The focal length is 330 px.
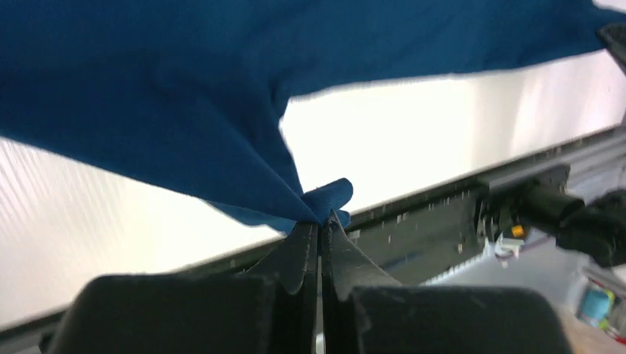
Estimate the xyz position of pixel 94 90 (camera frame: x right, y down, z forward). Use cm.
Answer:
(-13.2, -5.3, 19.8)

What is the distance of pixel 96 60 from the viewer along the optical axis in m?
0.195

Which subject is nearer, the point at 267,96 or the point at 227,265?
the point at 267,96

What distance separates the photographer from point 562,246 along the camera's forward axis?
15.65 inches

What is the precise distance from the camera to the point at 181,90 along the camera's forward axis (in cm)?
21.6

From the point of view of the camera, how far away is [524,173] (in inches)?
17.46

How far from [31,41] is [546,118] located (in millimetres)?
533

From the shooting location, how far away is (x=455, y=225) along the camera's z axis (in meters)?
0.414

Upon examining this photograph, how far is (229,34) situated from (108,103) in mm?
88

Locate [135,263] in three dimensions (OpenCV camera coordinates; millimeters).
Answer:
(-136, 66, 250)

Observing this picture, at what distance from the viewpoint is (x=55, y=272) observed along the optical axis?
0.227 meters

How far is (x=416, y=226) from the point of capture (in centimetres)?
38.2

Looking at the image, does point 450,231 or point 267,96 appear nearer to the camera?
point 267,96

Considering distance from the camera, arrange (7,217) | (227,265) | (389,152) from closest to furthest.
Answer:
1. (7,217)
2. (227,265)
3. (389,152)

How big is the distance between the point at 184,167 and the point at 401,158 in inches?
8.45

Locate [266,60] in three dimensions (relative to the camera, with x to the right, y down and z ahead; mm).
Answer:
(-33, -84, 235)

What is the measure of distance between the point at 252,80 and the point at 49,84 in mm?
118

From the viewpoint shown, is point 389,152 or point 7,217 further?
point 389,152

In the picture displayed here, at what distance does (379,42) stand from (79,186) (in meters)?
0.247

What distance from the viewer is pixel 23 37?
0.175m

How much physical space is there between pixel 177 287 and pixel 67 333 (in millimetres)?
10

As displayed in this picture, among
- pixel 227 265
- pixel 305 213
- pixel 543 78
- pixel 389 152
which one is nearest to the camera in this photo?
pixel 305 213

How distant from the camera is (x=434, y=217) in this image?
391 millimetres
